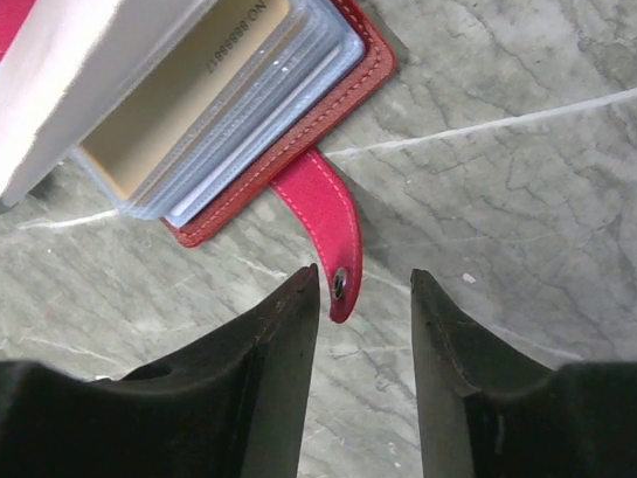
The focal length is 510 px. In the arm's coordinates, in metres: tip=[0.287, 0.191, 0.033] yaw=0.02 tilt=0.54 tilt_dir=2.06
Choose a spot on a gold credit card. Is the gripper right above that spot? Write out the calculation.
Gold credit card: at (130, 143)
Where the gripper would land: (365, 274)
Gap right in the image ≈ -0.072 m
Gap up in the image ≈ 0.036 m
Image right, in the arm's axes = (cos(yaw), sin(yaw)) = (cos(0.02), sin(0.02)) = (1.000, 0.020)
Image up, in the arm's axes = (-sin(yaw), cos(yaw)) = (-0.020, 1.000)
Move = gap right × image right + gap up × image up = -0.072 × (1.000, 0.020) + 0.036 × (-0.020, 1.000) = (-0.073, 0.035) m
New position = tip + move = (0.287, 0.191) + (-0.073, 0.035) = (0.214, 0.226) m
Length of the move = √((-0.073)² + 0.035²) = 0.081 m
Lined up (within 0.02 m)? 0.081 ≥ 0.02, so no
